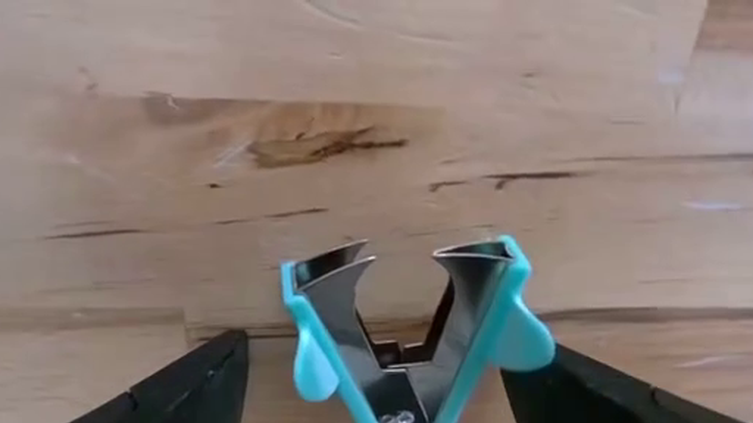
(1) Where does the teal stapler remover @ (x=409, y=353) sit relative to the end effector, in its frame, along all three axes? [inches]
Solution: 0.3 inches to the right / 0.1 inches down / 0.1 inches forward.
